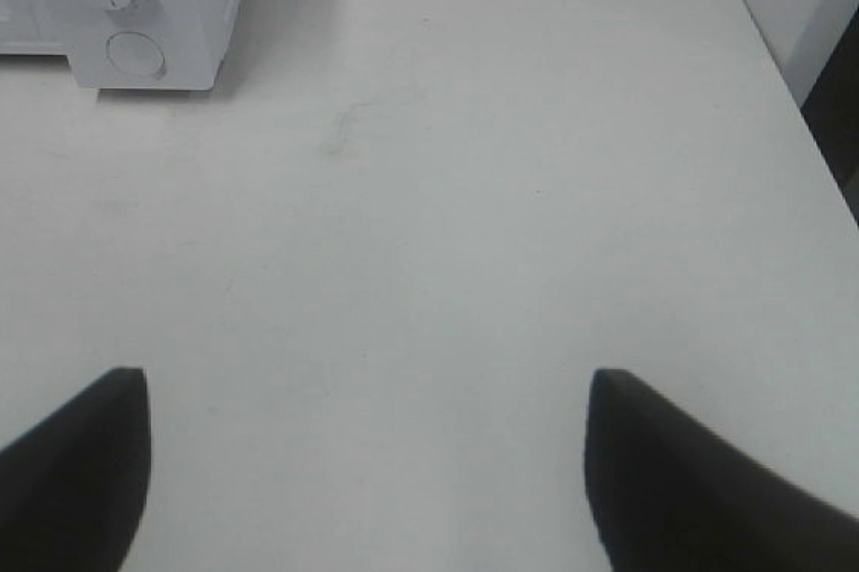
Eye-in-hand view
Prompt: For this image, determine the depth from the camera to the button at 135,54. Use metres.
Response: 0.495 m

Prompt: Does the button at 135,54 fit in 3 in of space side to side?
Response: Yes

